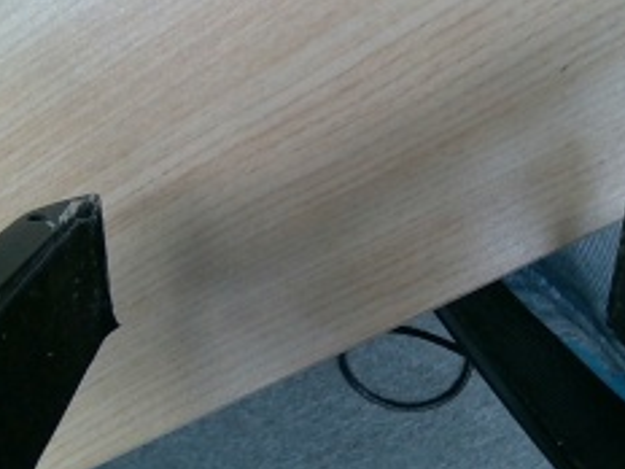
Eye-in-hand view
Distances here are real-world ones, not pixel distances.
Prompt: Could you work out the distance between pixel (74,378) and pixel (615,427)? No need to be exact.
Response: Approx. 28 centimetres.

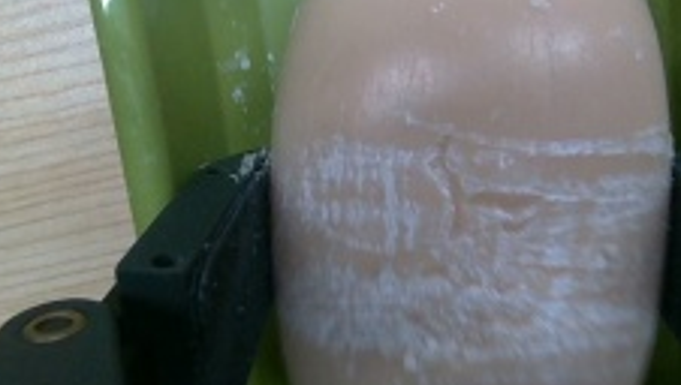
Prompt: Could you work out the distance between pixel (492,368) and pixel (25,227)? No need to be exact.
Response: Approx. 10 centimetres.

